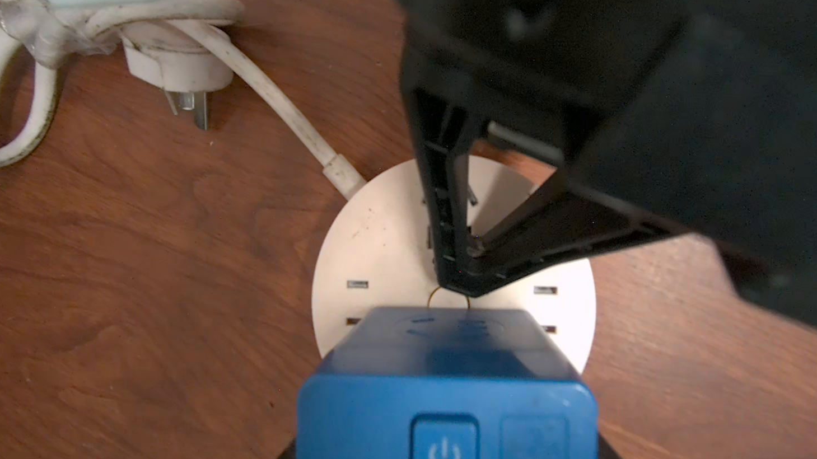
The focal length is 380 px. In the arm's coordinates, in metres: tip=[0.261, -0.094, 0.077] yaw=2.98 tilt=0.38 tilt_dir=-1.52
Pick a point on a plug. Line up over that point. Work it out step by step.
Plug: pixel (444, 402)
Where the gripper would land: (448, 431)
Error right in the image ≈ 0.001 m
Error up in the image ≈ 0.020 m
Image right, in the arm's axes = (cos(yaw), sin(yaw)) = (cos(2.98), sin(2.98)) = (-0.987, 0.161)
Image up, in the arm's axes = (-sin(yaw), cos(yaw)) = (-0.161, -0.987)
Move = error right × image right + error up × image up = 0.001 × (-0.987, 0.161) + 0.020 × (-0.161, -0.987) = (-0.004, -0.020) m
New position = tip + move = (0.261, -0.094) + (-0.004, -0.020) = (0.257, -0.114) m
Distance to move = √((-0.004)² + (-0.020)²) = 0.02040 m
Already lined up (within 0.02 m)? 0.02040 ≥ 0.02, so no
